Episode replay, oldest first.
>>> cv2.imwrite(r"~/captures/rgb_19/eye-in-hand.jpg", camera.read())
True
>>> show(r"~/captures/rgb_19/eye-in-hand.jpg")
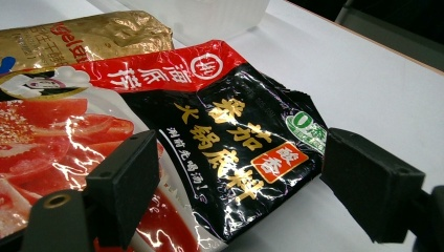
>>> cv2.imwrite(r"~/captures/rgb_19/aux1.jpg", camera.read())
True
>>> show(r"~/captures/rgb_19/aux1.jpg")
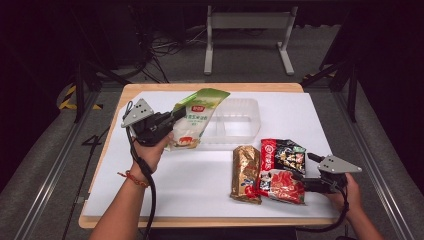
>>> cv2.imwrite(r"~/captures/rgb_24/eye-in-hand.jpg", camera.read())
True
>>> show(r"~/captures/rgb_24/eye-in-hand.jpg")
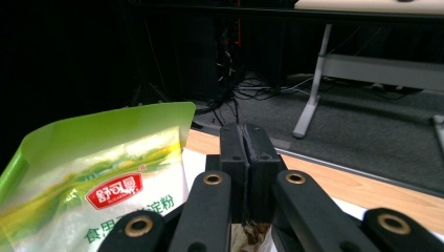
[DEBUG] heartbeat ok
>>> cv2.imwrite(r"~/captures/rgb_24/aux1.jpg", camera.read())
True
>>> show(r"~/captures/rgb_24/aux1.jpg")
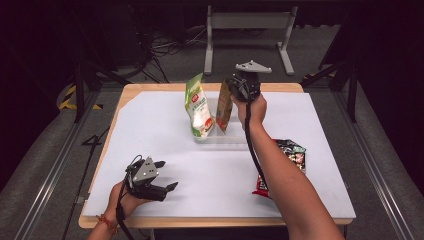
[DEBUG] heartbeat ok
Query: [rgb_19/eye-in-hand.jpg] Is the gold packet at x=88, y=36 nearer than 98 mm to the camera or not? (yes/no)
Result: no
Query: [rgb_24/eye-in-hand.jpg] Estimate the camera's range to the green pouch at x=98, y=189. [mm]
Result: The camera is 172 mm from the green pouch at x=98, y=189.
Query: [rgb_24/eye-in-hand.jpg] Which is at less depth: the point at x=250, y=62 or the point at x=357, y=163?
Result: Looks like the point at x=357, y=163.
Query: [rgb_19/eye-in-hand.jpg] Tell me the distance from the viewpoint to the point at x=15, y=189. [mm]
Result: I'd estimate 82 mm.
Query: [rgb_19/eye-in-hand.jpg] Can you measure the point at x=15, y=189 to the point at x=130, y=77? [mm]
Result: About 90 mm, straight-line.
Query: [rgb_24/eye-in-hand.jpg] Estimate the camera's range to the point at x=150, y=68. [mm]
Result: About 1365 mm.
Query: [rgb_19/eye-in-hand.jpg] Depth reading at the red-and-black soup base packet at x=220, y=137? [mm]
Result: The depth is 143 mm.
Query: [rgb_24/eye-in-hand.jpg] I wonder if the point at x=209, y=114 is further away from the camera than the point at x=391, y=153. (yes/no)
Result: yes
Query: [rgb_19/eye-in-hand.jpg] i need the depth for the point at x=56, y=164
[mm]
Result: About 92 mm.
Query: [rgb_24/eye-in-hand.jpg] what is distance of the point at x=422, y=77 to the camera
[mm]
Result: 1274 mm, roughly.
